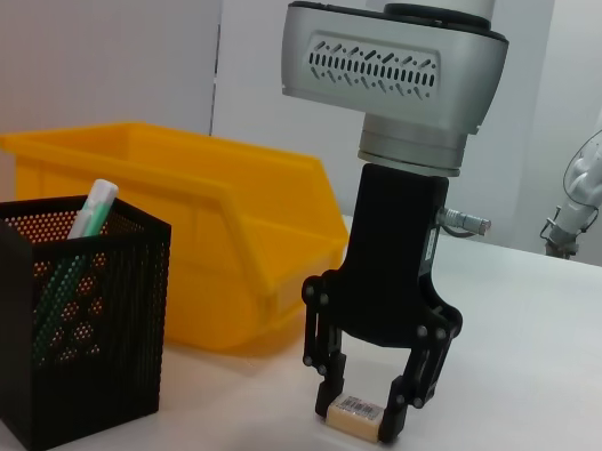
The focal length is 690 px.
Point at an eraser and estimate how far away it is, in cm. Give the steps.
Location: (354, 417)
Edges: (329, 407), (379, 425)
Apparent size = sqrt((379 - 329)^2 + (425 - 407)^2) = 53 px
Physical size ≈ 3.0 cm
Distance from the camera = focal length * physical size / apparent size = 690 * 3.0 / 53 = 39.1 cm
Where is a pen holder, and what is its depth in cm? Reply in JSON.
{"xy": [82, 300], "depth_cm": 34.1}
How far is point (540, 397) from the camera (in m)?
0.47
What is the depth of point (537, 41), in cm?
80.2
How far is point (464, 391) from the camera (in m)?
0.46
